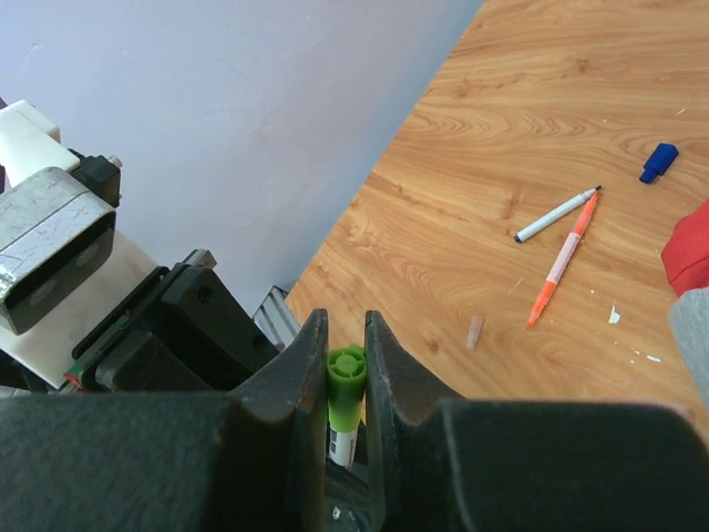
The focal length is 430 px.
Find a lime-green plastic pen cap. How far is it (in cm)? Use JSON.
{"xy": [346, 371], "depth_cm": 12.2}
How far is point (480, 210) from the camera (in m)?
0.492
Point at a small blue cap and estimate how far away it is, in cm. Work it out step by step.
Location: (659, 161)
Endpoints: (644, 183), (672, 144)
Size in pixels = sqrt((672 - 644)^2 + (183 - 144)^2) = 48 px
Real size ≈ 3.7 cm
Depth = focal length * real size / size in pixels = 430 * 3.7 / 48 = 33.1 cm
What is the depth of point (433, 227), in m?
0.539
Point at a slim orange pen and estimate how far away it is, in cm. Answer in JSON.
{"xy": [563, 259], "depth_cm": 37.3}
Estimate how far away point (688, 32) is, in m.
0.394
